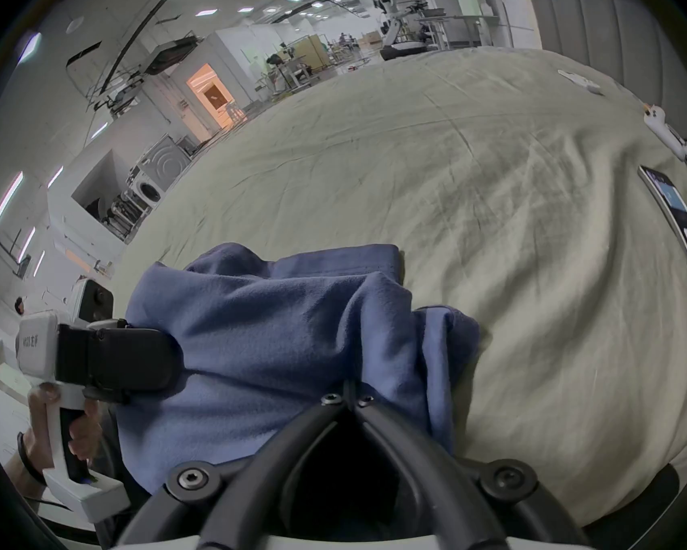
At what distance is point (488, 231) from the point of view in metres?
0.13

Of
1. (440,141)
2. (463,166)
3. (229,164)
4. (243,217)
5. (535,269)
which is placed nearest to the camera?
(535,269)

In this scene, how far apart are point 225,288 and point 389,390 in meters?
0.10

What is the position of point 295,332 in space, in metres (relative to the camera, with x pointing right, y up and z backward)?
(-0.023, -0.028, -0.108)

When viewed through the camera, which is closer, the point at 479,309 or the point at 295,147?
the point at 479,309

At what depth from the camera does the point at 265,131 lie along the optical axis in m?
0.51

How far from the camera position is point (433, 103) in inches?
9.90

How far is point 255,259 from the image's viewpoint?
0.18 m

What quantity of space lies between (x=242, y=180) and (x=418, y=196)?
0.30 metres

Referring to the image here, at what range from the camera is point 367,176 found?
20.3 centimetres

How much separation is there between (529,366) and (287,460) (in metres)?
0.11

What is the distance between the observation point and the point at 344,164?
0.23 metres

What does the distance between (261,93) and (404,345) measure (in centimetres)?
758.4

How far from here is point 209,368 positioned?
0.11m

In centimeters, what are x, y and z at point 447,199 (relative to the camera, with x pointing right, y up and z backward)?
(7.6, 5.7, -15.2)

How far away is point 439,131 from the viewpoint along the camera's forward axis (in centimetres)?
20.5

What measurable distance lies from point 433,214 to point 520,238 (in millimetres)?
62

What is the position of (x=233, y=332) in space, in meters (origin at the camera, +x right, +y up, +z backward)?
(-0.061, -0.031, -0.116)

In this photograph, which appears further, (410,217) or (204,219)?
(204,219)

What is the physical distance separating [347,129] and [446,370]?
0.32m

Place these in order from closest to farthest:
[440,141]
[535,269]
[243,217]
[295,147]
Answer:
[535,269] → [440,141] → [243,217] → [295,147]

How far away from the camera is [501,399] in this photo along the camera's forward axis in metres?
0.08

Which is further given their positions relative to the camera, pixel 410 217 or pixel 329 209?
pixel 329 209
